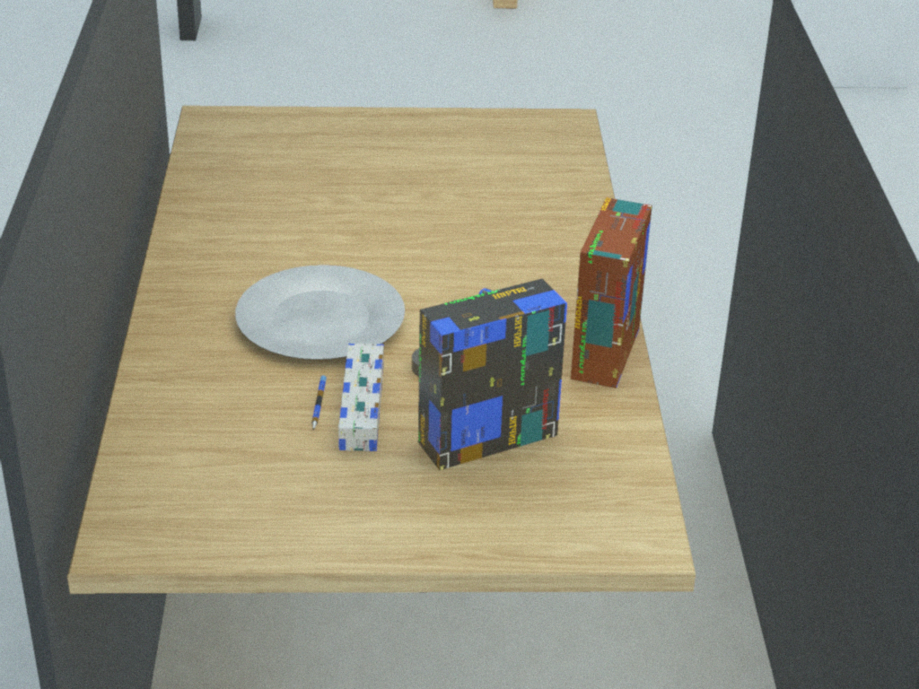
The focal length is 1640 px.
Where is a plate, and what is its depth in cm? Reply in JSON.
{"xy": [319, 311], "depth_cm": 227.7}
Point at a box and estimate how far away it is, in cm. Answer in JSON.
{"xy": [361, 397], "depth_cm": 206.1}
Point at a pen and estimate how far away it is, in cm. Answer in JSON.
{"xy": [319, 401], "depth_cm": 210.0}
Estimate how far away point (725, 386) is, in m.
3.111
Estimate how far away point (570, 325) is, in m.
2.271
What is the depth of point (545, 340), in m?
1.967
